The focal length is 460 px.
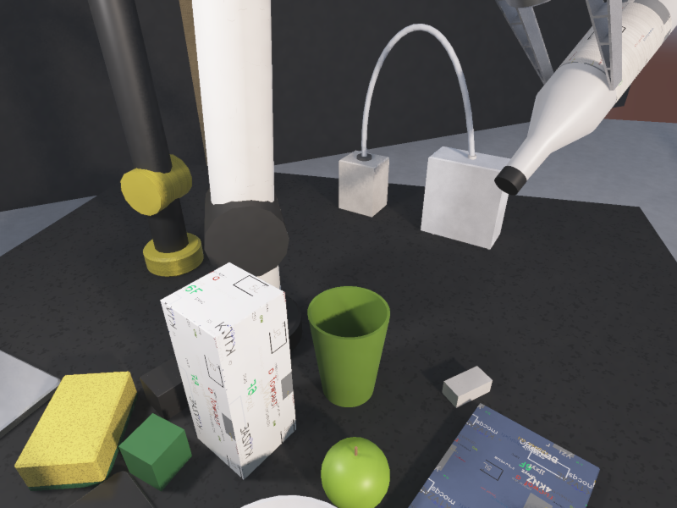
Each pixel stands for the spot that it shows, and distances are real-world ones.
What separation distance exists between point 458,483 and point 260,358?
0.218 metres

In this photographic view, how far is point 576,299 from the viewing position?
0.673 m

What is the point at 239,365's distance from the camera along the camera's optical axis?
37.6 centimetres

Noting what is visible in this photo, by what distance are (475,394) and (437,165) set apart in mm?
395

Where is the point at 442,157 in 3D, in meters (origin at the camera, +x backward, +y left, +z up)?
(-0.762, -0.172, 0.160)

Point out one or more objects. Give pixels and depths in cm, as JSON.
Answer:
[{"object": "block", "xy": [466, 386], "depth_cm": 51.3}, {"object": "sponge", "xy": [79, 432], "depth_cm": 44.0}, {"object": "box", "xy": [234, 364], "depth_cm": 37.0}, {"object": "cup", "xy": [350, 355], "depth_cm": 45.5}]

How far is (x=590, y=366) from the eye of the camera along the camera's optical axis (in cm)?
56.3

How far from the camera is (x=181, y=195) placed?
0.700 meters

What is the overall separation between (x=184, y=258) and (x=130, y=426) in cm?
28.5

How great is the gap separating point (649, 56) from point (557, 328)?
1.130 ft

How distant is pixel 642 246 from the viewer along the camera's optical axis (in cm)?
79.5

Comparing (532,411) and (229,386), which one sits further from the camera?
(532,411)

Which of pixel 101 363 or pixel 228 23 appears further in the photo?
pixel 101 363

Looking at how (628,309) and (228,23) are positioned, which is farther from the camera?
(628,309)

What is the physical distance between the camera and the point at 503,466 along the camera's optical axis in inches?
17.28

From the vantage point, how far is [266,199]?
0.484 m

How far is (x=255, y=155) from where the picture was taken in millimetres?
450

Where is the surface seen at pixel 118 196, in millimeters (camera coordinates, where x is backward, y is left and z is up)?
(-974, 468, 121)
